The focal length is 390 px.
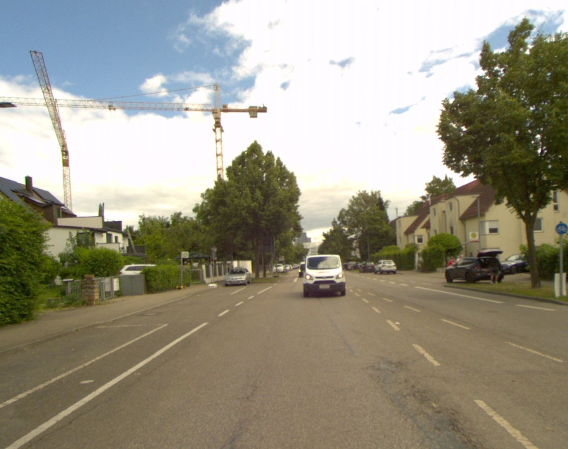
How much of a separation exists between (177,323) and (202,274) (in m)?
21.7

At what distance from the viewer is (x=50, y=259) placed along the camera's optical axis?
12.3 m

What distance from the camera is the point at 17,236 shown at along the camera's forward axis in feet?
33.0

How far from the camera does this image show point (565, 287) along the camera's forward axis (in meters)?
17.2

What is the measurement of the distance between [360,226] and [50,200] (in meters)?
48.5

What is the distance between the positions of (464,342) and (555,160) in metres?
10.4

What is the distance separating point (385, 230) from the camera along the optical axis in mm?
69824

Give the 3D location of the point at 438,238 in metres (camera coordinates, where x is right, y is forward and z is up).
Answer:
(16.72, 40.26, -1.48)

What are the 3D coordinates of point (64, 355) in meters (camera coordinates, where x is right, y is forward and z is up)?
(-4.37, 7.86, -2.67)

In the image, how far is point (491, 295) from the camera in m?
16.1

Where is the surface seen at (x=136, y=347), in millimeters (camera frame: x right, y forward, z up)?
(-3176, 8397, -2689)

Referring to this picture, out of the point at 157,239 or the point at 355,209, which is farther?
the point at 355,209

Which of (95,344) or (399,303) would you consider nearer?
(95,344)

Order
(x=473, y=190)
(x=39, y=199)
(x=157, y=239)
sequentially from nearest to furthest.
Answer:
(x=39, y=199) → (x=473, y=190) → (x=157, y=239)

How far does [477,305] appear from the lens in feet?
43.2

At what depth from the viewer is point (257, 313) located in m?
13.3

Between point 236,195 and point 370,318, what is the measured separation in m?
24.7

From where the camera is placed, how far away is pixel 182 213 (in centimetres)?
7334

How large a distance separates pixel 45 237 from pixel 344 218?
2671 inches

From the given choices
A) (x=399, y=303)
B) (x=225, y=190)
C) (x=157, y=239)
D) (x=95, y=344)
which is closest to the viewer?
(x=95, y=344)

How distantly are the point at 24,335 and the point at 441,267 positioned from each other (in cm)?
3642

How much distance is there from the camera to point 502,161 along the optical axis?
44.4 ft

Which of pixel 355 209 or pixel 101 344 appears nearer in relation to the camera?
pixel 101 344
